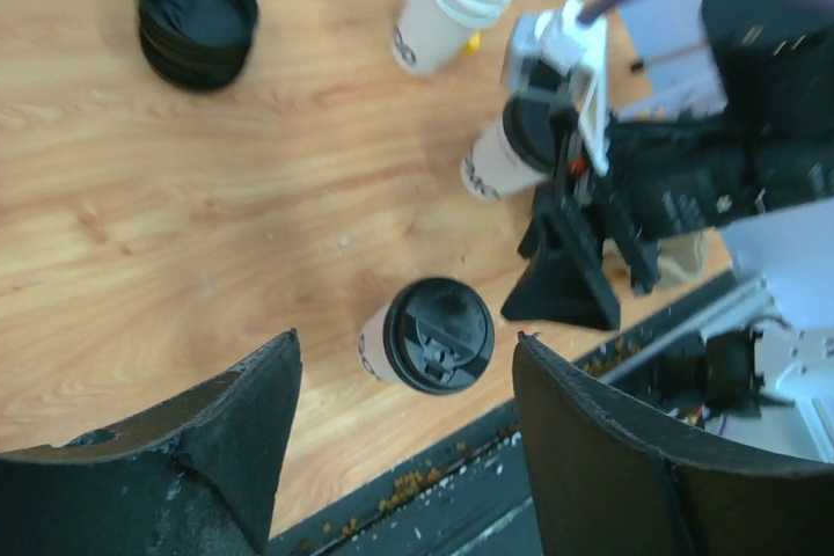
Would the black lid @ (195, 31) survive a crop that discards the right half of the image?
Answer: yes
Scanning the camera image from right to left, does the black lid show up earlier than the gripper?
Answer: no
